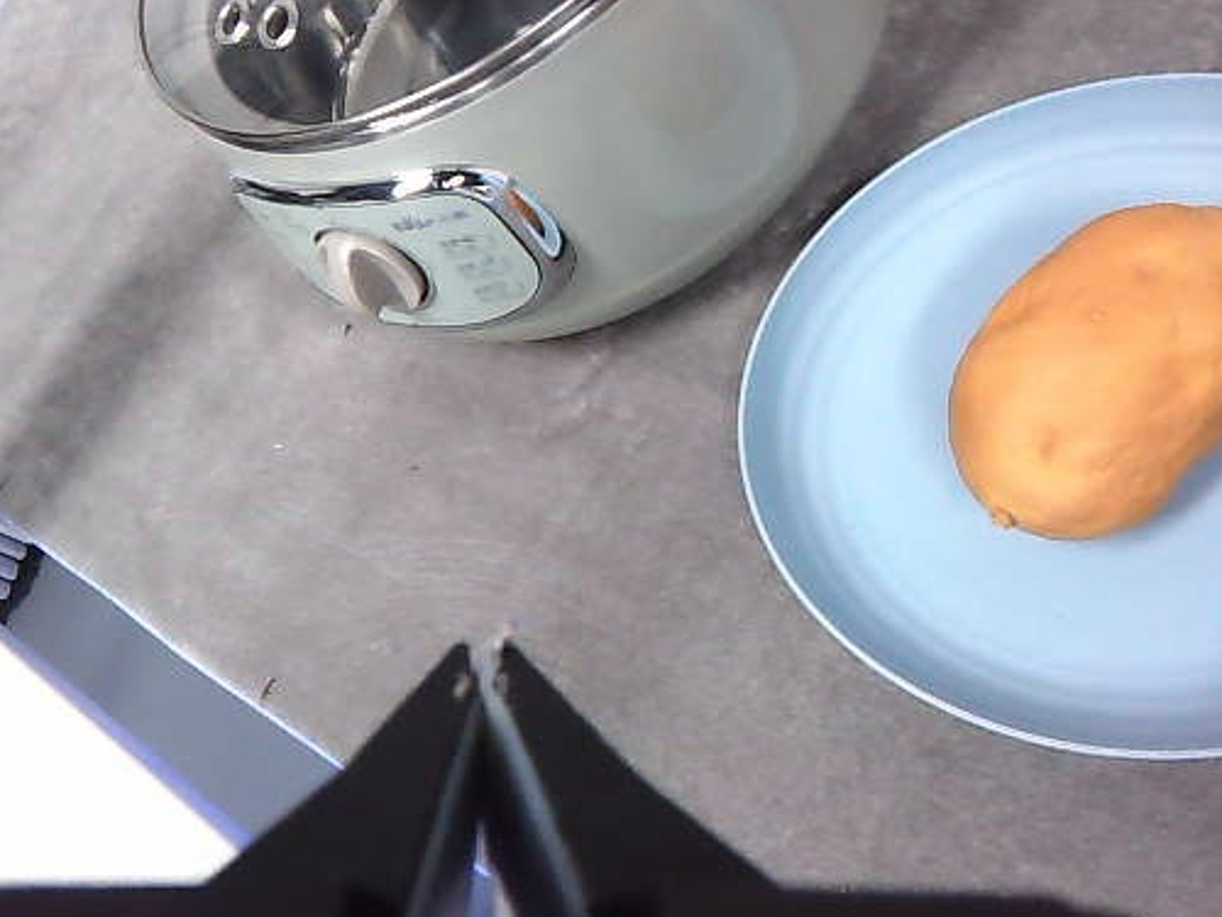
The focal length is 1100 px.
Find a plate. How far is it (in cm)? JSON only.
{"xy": [1103, 646], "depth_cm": 28.7}
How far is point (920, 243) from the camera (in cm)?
35.4
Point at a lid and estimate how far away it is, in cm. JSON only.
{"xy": [321, 8], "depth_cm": 44.5}
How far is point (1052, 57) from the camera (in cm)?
37.0
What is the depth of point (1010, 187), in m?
0.347
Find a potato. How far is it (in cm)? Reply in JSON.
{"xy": [1103, 375], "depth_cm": 26.5}
